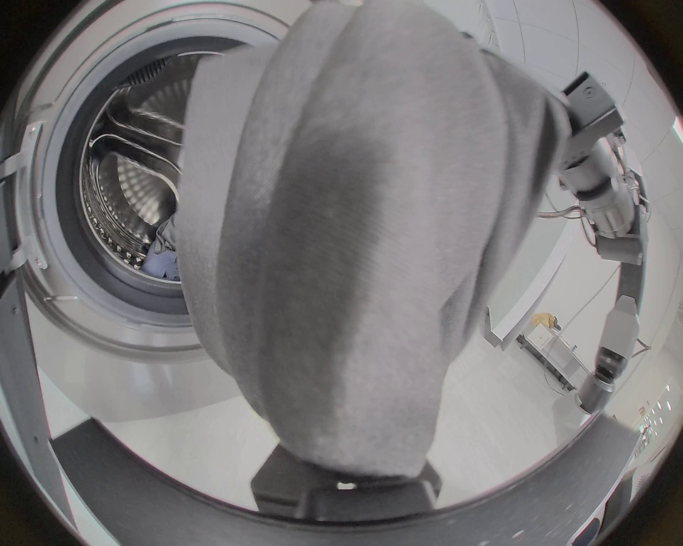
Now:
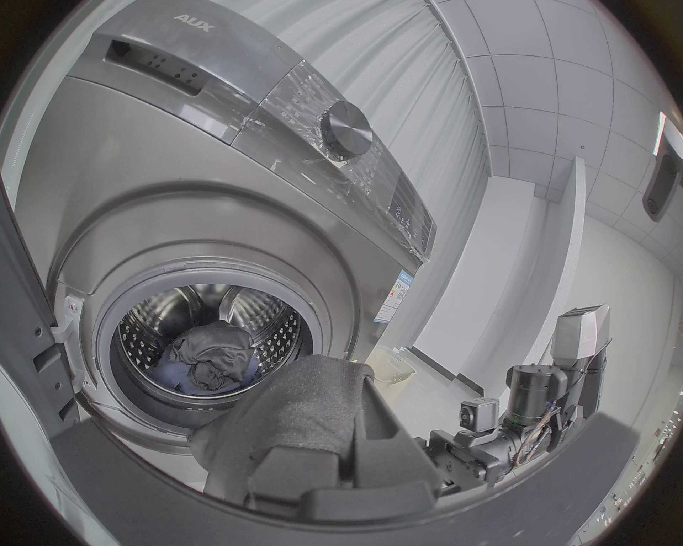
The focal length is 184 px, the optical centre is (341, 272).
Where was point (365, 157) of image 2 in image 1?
out of view
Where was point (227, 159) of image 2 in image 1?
out of view
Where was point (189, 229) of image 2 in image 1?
out of view
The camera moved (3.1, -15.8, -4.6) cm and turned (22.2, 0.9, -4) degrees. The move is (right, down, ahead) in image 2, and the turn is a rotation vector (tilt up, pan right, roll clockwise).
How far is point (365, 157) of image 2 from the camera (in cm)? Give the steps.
In image 1: out of view, so can't triangulate
Depth ≈ 19.6 cm
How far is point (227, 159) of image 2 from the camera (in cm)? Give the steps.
In image 1: out of view, so can't triangulate
Depth ≈ 12.2 cm
